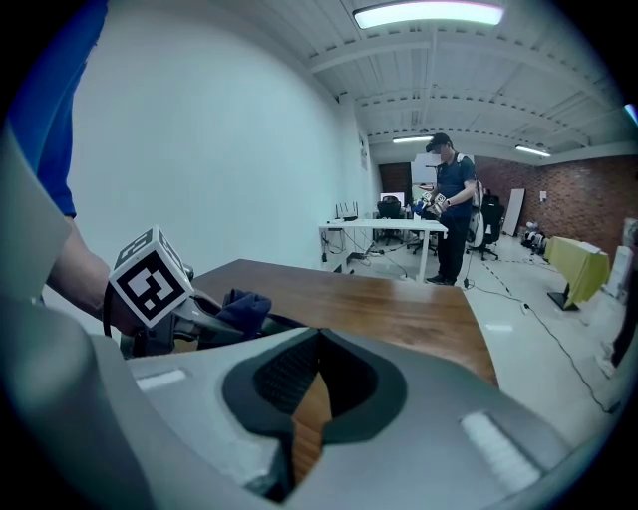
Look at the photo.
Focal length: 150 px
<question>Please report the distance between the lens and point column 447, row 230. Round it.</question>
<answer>0.97 m.</answer>
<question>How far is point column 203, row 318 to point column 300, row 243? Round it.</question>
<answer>1.15 m.</answer>
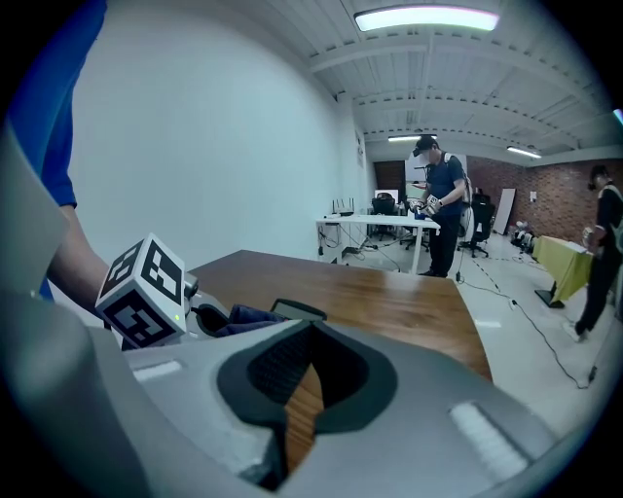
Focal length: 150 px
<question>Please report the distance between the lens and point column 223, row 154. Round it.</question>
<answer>0.65 m.</answer>
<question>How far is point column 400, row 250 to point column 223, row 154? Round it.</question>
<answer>2.73 m.</answer>
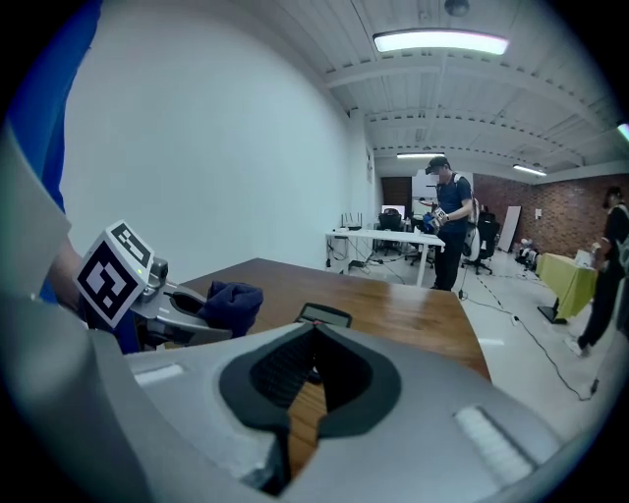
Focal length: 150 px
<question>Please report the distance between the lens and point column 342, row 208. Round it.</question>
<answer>1.96 m.</answer>
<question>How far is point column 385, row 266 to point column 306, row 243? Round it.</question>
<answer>1.73 m.</answer>
